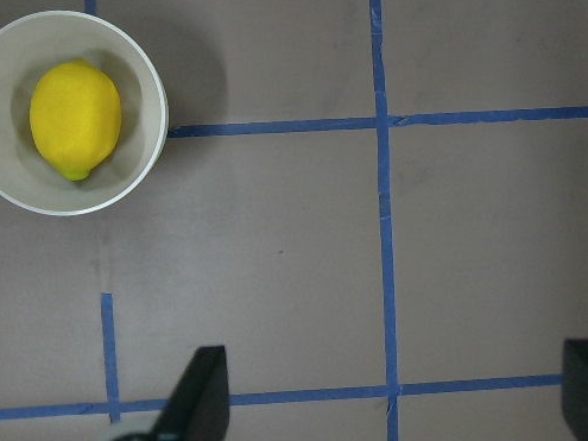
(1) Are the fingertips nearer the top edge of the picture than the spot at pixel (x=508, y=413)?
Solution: yes
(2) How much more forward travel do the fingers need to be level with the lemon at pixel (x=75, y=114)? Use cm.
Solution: 26.3 cm
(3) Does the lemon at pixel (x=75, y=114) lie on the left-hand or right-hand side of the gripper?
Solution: left
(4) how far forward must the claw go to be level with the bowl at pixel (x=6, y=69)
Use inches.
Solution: 10.9 in
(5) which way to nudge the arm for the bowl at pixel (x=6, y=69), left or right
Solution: left
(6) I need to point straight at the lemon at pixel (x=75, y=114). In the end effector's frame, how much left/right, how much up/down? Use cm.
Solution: left: 22.0 cm, up: 6.0 cm
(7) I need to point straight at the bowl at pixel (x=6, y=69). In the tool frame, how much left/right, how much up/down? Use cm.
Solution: left: 27.9 cm, up: 9.4 cm
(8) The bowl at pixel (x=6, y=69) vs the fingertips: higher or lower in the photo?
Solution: higher
